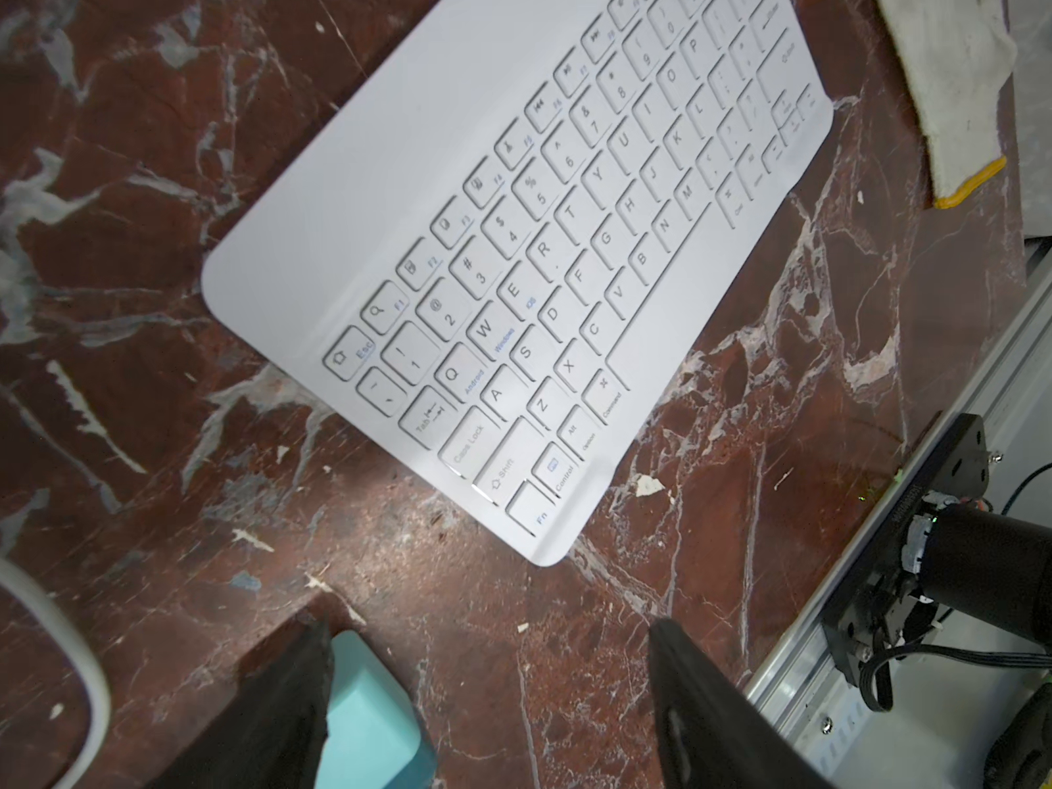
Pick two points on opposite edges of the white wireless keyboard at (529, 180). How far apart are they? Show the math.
Real size ≈ 15.4 cm
Endpoints: (380, 66), (708, 318)
Apparent size = √((708 - 380)² + (318 - 66)²) = 414 px
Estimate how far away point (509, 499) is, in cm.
16.2
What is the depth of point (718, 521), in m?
0.222
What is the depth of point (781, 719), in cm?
26.7
